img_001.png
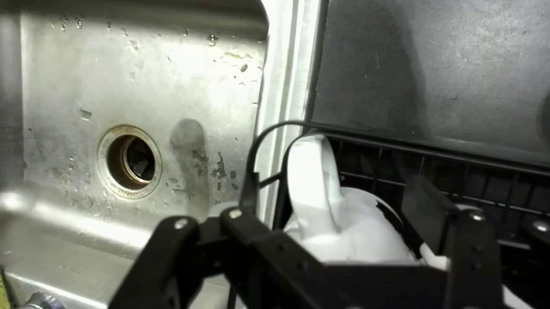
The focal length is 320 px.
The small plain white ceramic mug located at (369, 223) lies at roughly 15.6 centimeters from the camera.
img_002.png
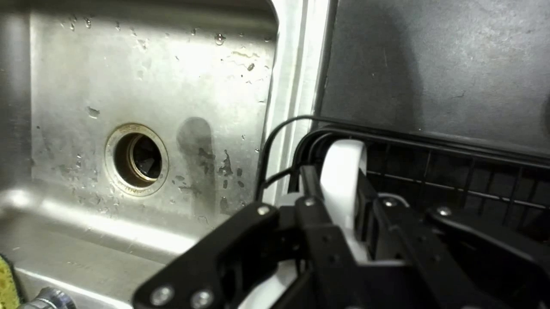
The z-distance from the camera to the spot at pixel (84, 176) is 51.4 centimeters.
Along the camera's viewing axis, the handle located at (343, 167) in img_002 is 15.6 centimeters out.
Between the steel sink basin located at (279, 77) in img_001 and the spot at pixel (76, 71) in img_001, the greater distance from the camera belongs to the spot at pixel (76, 71) in img_001.
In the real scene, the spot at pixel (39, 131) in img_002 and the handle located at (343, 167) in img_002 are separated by 55.9 centimeters, point to point.
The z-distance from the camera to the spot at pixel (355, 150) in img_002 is 16.2 centimeters.
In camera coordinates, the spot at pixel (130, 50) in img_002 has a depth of 45.3 centimeters.
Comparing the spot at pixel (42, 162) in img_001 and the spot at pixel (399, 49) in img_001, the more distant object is the spot at pixel (42, 162) in img_001.
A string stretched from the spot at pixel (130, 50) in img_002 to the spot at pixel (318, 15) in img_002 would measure 31.3 centimeters.
